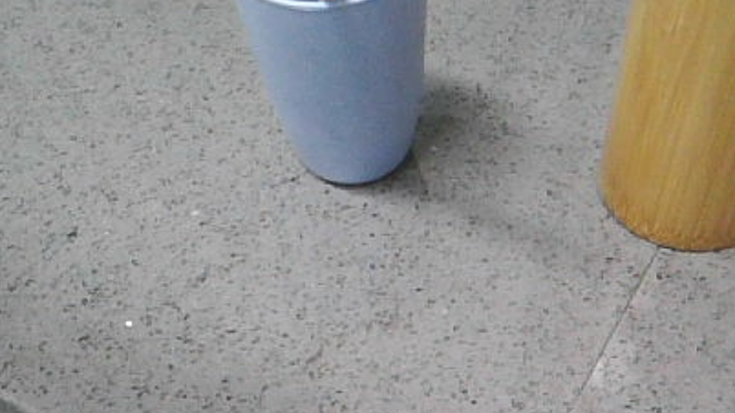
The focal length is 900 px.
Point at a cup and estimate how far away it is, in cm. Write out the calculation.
Position in the image: (340, 63)
Edges: (251, 41), (423, 41)
Apparent span = 423 - 251 = 172 px
Actual span ≈ 6.8 cm
Distance from the camera = focal length · actual span / apparent span = 900 · 6.8 / 172 = 35.6 cm
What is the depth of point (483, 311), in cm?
37.6
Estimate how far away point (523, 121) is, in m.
0.44
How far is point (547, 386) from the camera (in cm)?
35.4
